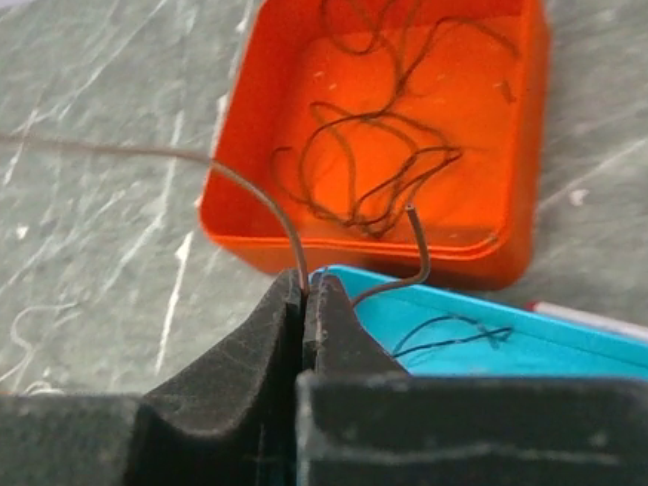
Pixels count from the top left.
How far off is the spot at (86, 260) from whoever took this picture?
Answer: 49.7 cm
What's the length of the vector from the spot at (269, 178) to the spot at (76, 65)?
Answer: 28.1 cm
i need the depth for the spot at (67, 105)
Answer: 58.2 cm
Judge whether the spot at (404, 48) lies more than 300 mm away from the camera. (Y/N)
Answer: Y
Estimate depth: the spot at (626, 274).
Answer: 32.2 cm
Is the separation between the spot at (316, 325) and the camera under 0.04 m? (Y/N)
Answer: N
